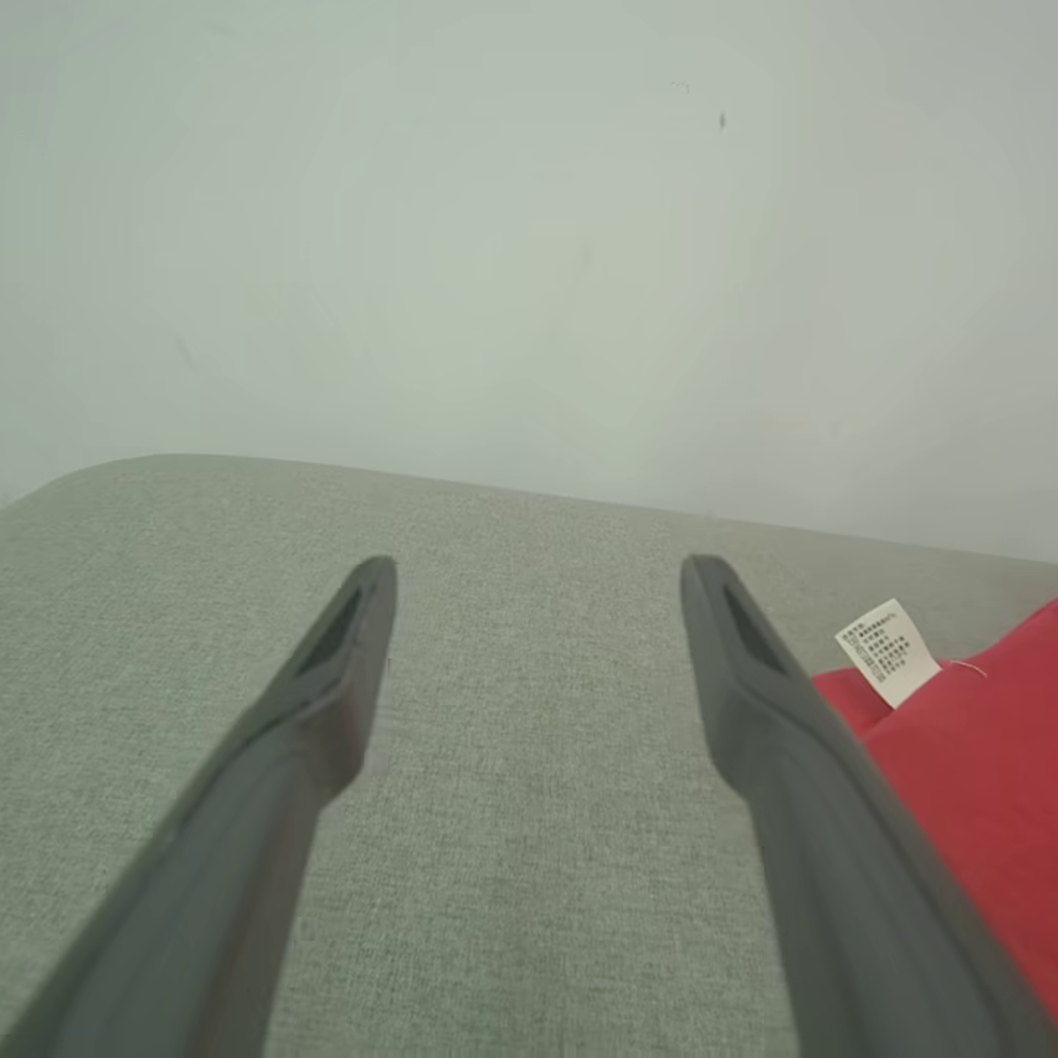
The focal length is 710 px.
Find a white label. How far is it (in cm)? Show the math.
Position in the image: (885, 644)
Edges: (864, 615), (916, 688)
Span in pixels = √((916 - 864)² + (688 - 615)²) = 90 px
Physical span ≈ 3.3 cm
Depth = focal length × physical span / span in pixels = 710 × 3.3 / 90 = 26.0 cm
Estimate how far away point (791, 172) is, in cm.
51.9
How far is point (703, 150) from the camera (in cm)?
51.5
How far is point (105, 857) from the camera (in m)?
0.206
